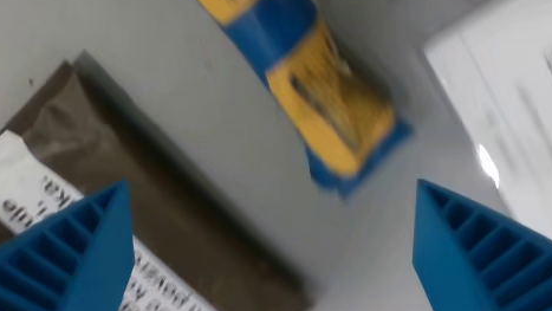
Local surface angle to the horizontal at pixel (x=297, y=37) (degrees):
21
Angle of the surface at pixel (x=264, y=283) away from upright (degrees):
89
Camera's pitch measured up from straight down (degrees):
21
